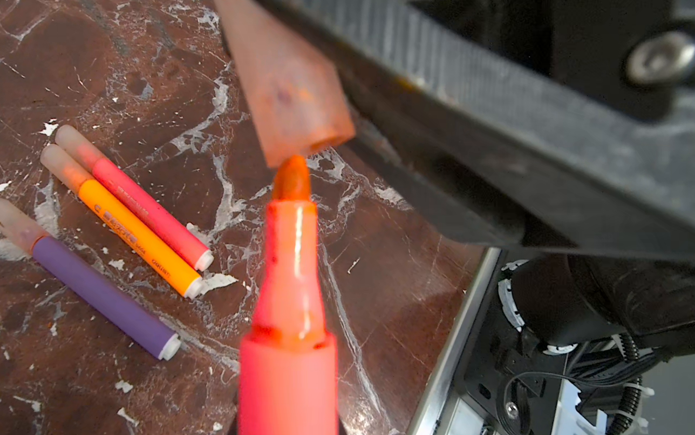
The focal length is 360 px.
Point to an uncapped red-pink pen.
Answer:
(289,368)

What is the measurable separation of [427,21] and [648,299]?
8.94 inches

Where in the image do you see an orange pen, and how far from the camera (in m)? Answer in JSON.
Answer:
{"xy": [138, 236], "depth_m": 0.209}

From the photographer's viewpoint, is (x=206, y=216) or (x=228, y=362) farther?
(x=206, y=216)

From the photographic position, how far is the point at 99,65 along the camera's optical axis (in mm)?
267

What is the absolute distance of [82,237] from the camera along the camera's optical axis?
0.21 m

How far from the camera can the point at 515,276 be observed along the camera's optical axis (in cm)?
30.9

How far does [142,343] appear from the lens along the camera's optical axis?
0.19 m

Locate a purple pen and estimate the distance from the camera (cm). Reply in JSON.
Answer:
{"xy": [103, 295], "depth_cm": 18.7}

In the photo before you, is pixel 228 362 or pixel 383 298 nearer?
pixel 228 362

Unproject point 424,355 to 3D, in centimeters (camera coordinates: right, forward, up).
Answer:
(5.2, 27.5, -9.2)

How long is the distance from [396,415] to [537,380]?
11.1cm

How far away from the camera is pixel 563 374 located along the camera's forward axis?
302 mm

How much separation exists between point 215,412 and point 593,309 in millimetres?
241

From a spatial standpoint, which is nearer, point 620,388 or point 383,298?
point 383,298

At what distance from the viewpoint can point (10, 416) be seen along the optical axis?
0.515 feet

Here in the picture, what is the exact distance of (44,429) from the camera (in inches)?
6.34

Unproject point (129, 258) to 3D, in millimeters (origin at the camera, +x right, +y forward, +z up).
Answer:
(-140, 213, -24)

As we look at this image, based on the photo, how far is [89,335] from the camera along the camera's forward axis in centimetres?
18.6

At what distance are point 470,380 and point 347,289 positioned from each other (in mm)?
98
